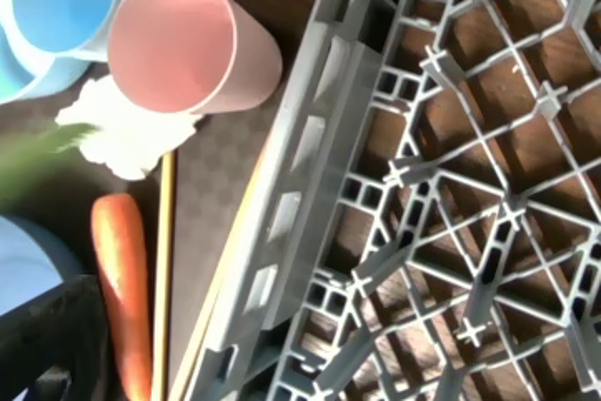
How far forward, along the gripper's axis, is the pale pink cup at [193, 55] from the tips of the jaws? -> 23.5 centimetres
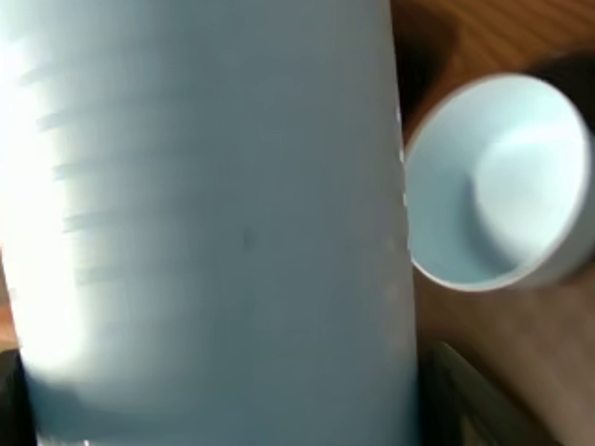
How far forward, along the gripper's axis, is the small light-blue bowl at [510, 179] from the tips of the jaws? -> 25.3 centimetres
